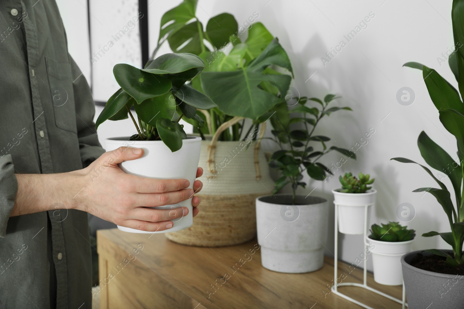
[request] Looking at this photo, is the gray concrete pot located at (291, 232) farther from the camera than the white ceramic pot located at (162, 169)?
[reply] Yes
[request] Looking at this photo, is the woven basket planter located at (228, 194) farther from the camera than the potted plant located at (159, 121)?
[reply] Yes
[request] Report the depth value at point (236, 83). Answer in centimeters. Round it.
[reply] That's 92 centimeters.
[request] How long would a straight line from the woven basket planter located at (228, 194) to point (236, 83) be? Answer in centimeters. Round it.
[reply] About 26 centimeters, straight-line.
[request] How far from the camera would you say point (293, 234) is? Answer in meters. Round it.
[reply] About 0.93 meters from the camera.
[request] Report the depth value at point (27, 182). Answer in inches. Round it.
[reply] I'd estimate 28 inches.
